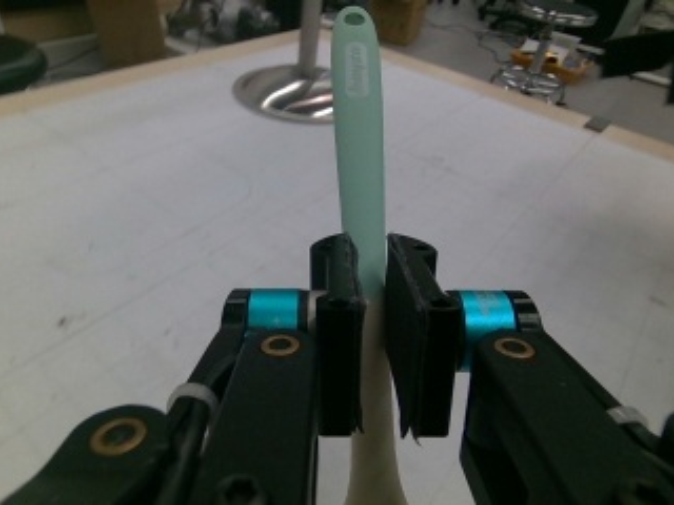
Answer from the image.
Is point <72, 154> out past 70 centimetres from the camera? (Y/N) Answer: N
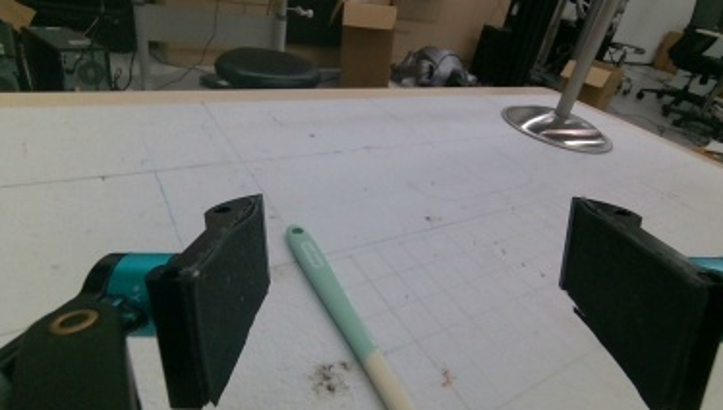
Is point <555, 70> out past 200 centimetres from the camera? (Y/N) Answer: Y
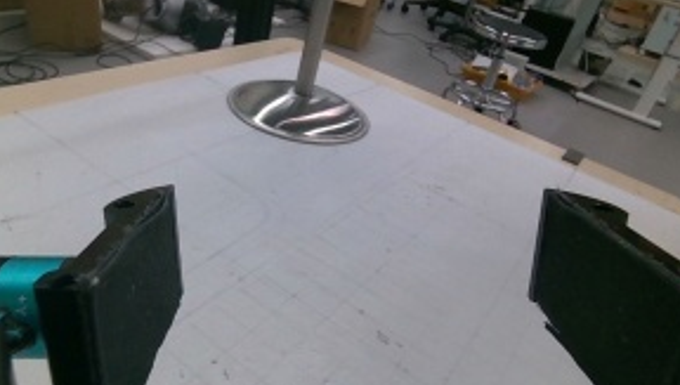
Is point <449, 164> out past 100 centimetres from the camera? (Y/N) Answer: N
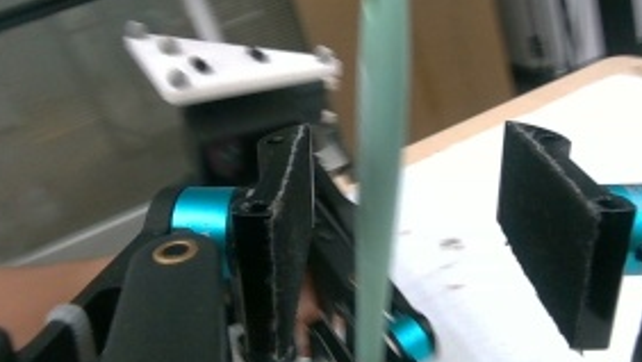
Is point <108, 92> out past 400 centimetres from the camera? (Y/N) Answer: N
